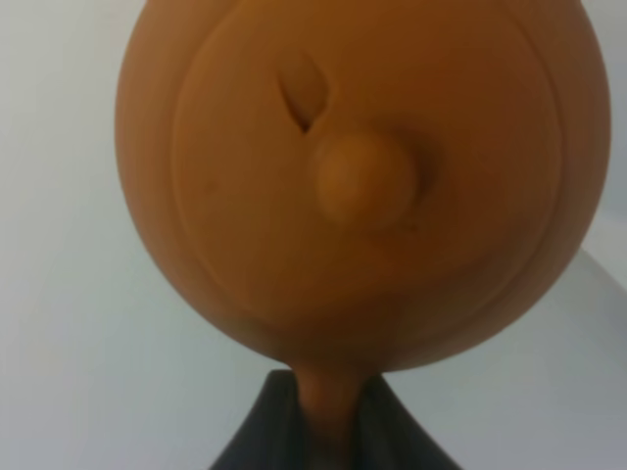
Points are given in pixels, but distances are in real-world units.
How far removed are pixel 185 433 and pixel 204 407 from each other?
0.056 ft

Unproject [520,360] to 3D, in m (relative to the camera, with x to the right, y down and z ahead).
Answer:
(0.086, 0.053, 0.249)

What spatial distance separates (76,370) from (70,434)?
0.032 meters

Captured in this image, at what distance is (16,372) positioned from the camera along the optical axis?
10.72 inches

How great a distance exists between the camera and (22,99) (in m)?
0.245

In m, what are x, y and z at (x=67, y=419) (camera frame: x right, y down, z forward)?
(-0.113, 0.086, 0.278)

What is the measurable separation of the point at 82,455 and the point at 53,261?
9.6 cm

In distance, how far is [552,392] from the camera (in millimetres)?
252

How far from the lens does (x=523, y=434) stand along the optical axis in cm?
25.5

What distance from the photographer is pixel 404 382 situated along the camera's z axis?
0.822 feet

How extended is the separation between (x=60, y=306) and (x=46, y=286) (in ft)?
0.036

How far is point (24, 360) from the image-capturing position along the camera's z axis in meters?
0.271

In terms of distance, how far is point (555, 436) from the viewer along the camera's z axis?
0.839 feet

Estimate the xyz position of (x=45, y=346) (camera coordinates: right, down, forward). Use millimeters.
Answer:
(-119, 51, 269)

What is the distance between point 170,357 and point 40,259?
7.0 cm

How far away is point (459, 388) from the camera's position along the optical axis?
25.0 cm

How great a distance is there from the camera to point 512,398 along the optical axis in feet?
0.825

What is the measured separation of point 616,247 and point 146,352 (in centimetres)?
20.1
